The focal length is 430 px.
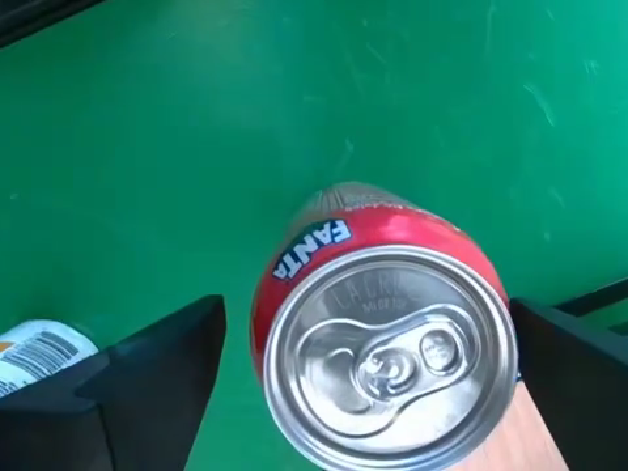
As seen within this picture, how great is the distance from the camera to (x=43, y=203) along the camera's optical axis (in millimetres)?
208

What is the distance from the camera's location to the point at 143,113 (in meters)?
0.198

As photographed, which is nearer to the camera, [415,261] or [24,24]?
[415,261]

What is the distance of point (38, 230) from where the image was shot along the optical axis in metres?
0.210

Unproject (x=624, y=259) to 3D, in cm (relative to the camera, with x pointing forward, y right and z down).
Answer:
(20.0, 15.2, 1.2)

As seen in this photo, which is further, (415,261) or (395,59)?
(395,59)

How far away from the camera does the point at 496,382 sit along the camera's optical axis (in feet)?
0.294

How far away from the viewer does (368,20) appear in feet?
0.611

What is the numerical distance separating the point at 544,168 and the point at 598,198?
0.030 m

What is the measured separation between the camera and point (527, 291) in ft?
0.670

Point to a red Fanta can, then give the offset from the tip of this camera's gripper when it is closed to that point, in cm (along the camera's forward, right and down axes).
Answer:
(383, 347), offset (-2.0, 0.1, 0.4)

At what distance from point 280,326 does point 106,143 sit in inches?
6.19

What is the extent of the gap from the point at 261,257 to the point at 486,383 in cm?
13.6

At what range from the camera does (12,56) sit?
0.196 meters

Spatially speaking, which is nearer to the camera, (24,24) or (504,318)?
(504,318)

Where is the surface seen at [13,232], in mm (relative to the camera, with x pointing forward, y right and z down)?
(211, -147, -2)

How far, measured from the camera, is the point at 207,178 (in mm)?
202

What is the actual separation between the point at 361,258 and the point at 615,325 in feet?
0.515
